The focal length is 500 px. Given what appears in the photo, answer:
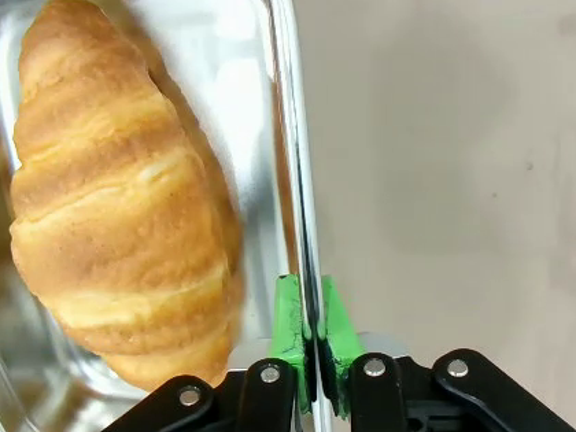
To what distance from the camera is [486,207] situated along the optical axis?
28.0 cm

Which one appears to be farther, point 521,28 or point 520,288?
point 520,288

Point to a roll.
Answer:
(113, 205)

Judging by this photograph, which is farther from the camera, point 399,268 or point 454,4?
point 399,268

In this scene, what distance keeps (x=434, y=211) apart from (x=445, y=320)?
7.8 centimetres

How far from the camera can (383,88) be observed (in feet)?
0.86

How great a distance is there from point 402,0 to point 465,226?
137mm

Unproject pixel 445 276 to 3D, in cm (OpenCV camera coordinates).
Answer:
(9.8, 3.8, 30.1)

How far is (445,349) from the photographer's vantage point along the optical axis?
322 mm

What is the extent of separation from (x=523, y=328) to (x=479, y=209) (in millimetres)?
98

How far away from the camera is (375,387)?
0.10 meters

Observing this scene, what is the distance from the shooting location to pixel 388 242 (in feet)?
0.97

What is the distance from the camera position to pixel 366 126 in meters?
0.27

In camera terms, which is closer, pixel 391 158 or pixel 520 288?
pixel 391 158

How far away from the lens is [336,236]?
0.984ft

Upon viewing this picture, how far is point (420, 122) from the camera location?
0.27 m

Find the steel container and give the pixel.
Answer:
[288,67]

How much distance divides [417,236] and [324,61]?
11.7 centimetres

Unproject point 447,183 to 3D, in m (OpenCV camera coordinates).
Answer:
(0.092, -0.019, 0.278)
